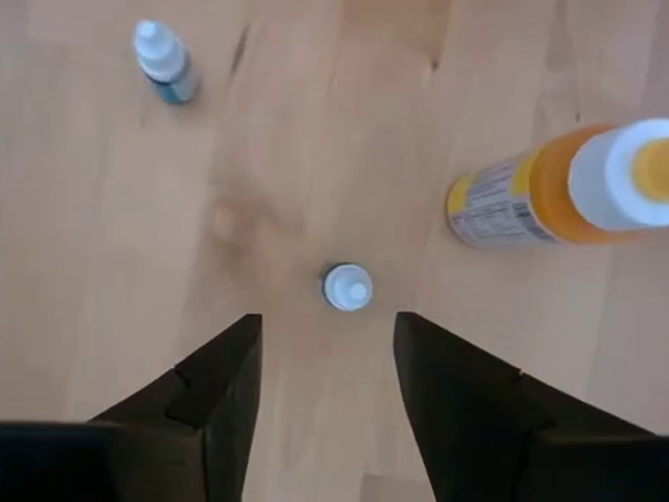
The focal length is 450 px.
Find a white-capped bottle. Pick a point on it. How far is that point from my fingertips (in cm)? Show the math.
Where the fingertips would meet: at (316, 334), depth ≈ 11.0 cm
White-capped bottle: at (347, 287), depth ≈ 17.1 cm
Ahead = object depth - fingertip depth = 17.1 - 11.0 = 6.1 cm
Right of the fingertips ≈ 1.8 cm
Down from the fingertips ≈ -0.7 cm
Distance = √(ahead² + right² + down²) = √(6.1² + 1.8² + (-0.7)²) = 6.4 cm
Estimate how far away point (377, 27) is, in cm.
20.7
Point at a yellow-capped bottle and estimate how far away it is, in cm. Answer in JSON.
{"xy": [570, 184], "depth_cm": 12.5}
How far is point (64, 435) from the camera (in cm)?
3.5
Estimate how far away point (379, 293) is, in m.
0.207
